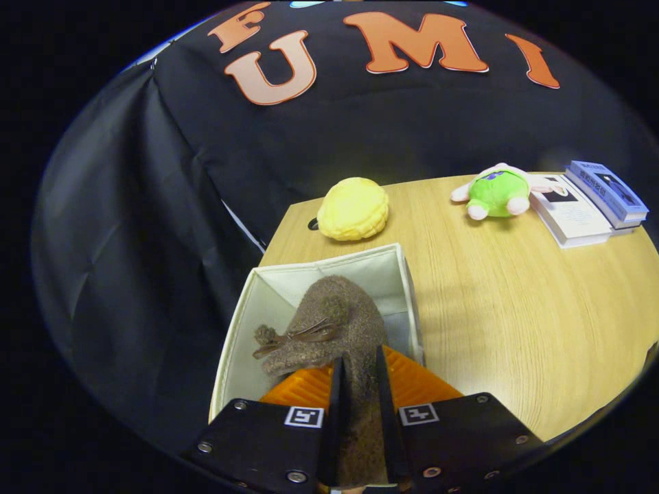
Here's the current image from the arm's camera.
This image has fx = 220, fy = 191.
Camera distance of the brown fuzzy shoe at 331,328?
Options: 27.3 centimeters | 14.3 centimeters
14.3 centimeters

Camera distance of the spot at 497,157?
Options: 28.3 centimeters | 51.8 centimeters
51.8 centimeters

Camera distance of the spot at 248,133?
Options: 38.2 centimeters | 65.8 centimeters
65.8 centimeters

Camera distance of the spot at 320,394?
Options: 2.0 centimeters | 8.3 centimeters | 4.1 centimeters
8.3 centimeters

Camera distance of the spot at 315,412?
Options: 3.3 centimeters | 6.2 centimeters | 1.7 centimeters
6.2 centimeters

